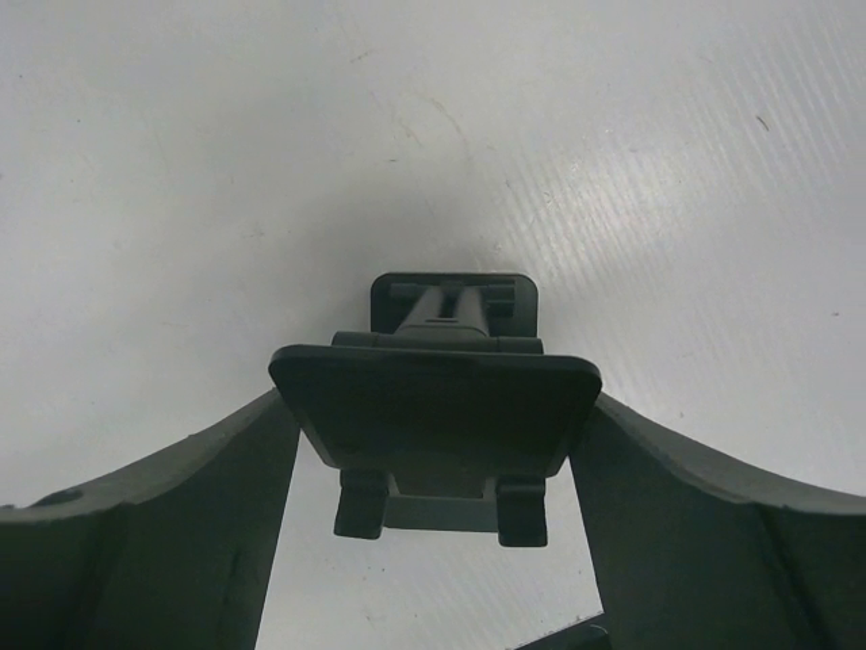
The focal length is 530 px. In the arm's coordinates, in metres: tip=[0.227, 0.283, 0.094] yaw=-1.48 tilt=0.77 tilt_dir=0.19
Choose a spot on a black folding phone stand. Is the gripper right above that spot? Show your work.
Black folding phone stand: at (443, 413)
Spot straight below the gripper: (429, 394)
Error right in the picture: about 0.006 m
Error up in the picture: about 0.002 m
Picture right, in the arm's axes = (cos(yaw), sin(yaw)) = (cos(-1.48), sin(-1.48)) = (0.091, -0.996)
Picture up, in the arm's axes = (-sin(yaw), cos(yaw)) = (0.996, 0.091)
Move = error right * picture right + error up * picture up = 0.006 * (0.091, -0.996) + 0.002 * (0.996, 0.091) = (0.003, -0.006) m
Goal = tip + move = (0.227, 0.283) + (0.003, -0.006) = (0.230, 0.277) m
Length of the move = sqrt(0.003^2 + (-0.006)^2) = 0.007 m
Lined up (within 0.02 m)? 0.007 < 0.02, so yes
